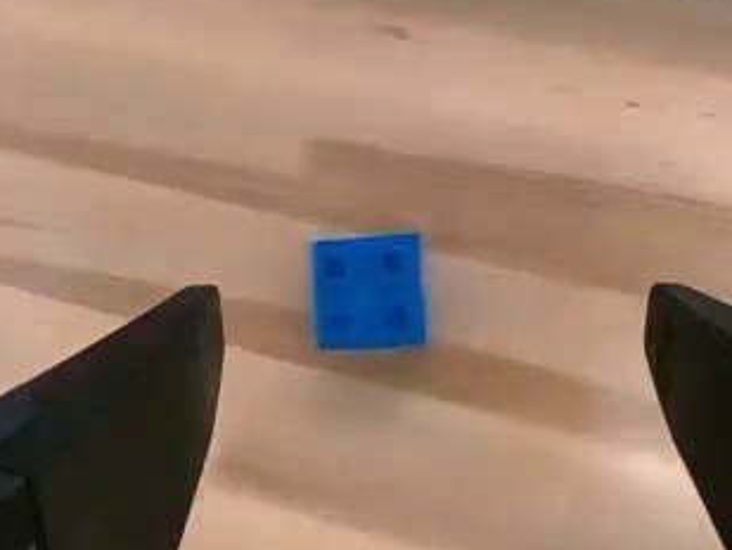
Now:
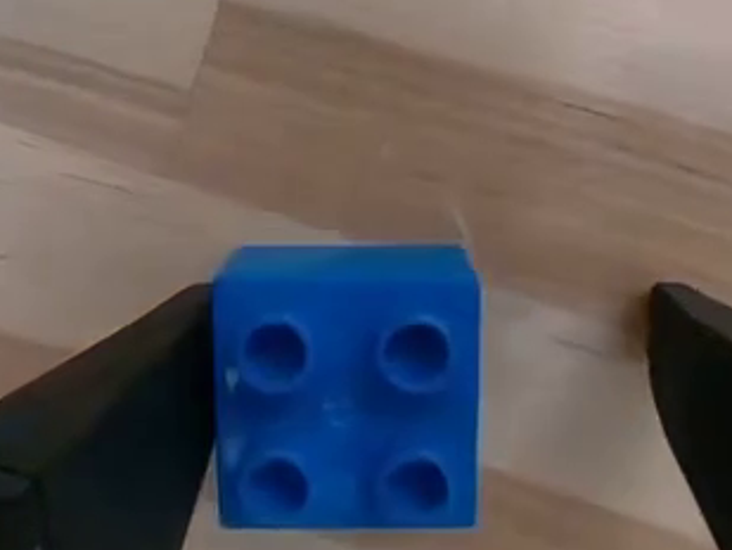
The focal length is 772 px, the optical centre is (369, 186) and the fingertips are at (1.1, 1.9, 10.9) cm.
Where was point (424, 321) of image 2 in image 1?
[396, 249]
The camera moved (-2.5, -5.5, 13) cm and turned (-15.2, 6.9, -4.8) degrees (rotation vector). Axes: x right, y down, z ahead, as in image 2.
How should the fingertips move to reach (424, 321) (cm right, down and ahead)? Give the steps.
Same point in image 1: (396, 249)
Lens distortion: small
Without the rotation = (396, 249) rotated by (15.2, -6.9, 4.8) degrees = (305, 40)
Shift in y = 40 − 321 = -281 px
Pixels from centre = 40 − 186 = -146 px
Depth = (focal length × move down − pixels from centre × move ahead) ÷ shift = (772 × (-5.5) − (-146) × 13) ÷ (-281) = (-4246 − (-1898)) ÷ (-281) = -2348 ÷ (-281) = 8.4 cm
Right of the camera = (x − centre x) × depth ÷ focal length = (424 − 369) × 8.4 ÷ 772 = 0.6 cm
Down from the camera = (y − centre y) × depth ÷ focal length = (321 − 186) × 8.4 ÷ 772 = 1.5 cm
Offset = (right, down, depth) − fingertips = (0.6, 1.5, 8.4) − (1.1, 1.9, 10.9) = (-0.5, -0.4, -2.5) cm
Between the fingers? maybe
